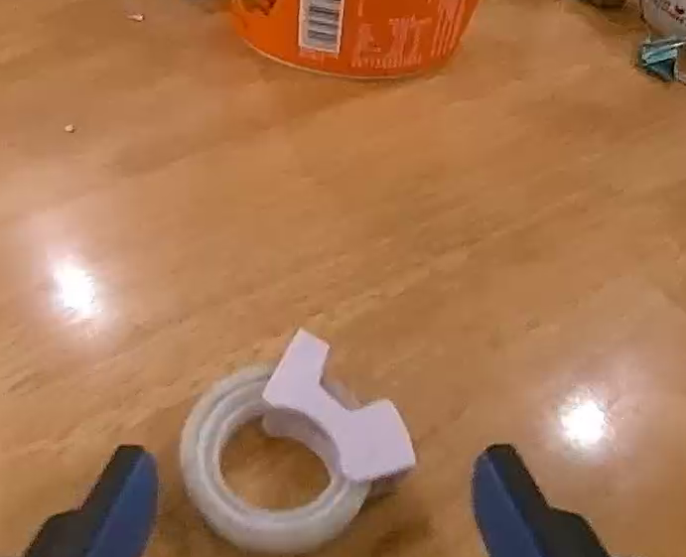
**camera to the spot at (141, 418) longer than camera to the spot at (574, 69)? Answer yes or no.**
No.

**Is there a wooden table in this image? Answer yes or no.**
Yes.

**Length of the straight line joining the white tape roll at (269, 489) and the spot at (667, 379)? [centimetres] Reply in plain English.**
A straight line from the white tape roll at (269, 489) to the spot at (667, 379) would be 12.1 centimetres long.

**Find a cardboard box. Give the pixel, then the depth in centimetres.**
The camera can't see the cardboard box from here.

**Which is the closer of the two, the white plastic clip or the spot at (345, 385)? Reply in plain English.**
Of the two, the white plastic clip and the spot at (345, 385), the one nearest the camera is the white plastic clip.

